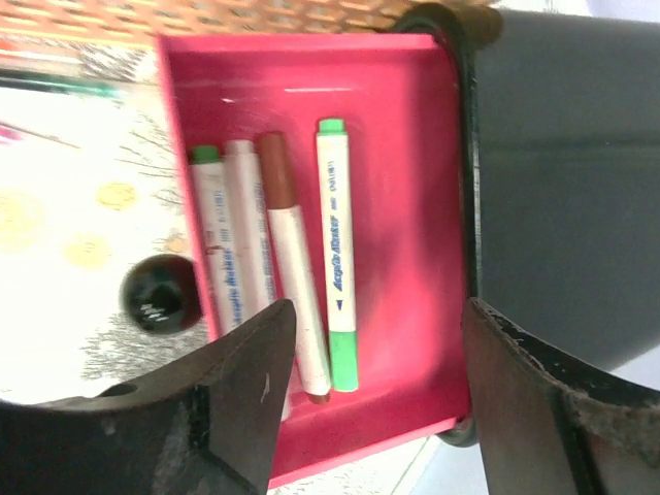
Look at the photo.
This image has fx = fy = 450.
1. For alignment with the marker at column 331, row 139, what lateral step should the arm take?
Left by 0.7 inches.
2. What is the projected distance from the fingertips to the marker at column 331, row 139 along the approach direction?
2.7 inches.
